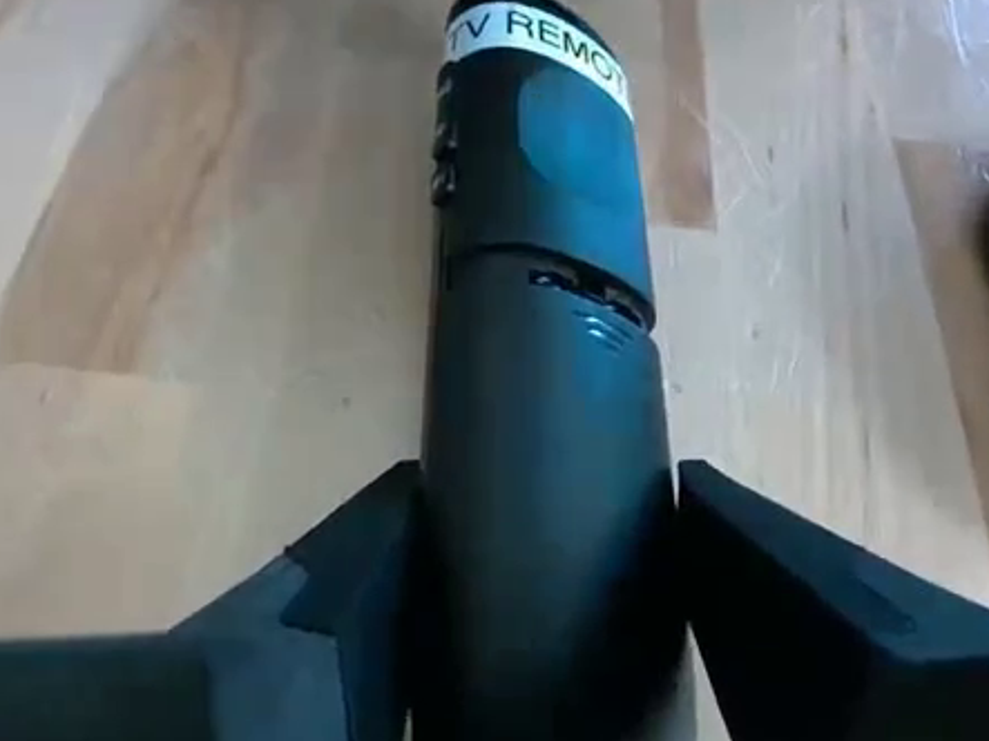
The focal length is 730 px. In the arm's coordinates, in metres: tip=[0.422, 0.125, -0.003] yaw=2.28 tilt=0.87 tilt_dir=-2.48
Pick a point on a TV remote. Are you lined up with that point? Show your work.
TV remote: at (530, 371)
Spot straight below the gripper: (565, 494)
Error right in the image: about -0.008 m
Error up in the image: about 0.009 m
Image right, in the arm's axes = (cos(yaw), sin(yaw)) = (cos(2.28), sin(2.28)) = (-0.651, 0.759)
Image up, in the arm's axes = (-sin(yaw), cos(yaw)) = (-0.759, -0.651)
Move = error right * image right + error up * image up = -0.008 * (-0.651, 0.759) + 0.009 * (-0.759, -0.651) = (-0.002, -0.012) m
New position = tip + move = (0.422, 0.125) + (-0.002, -0.012) = (0.420, 0.113) m
Length of the move = sqrt((-0.002)^2 + (-0.012)^2) = 0.012 m
Lined up (within 0.02 m)? 0.012 < 0.02, so yes
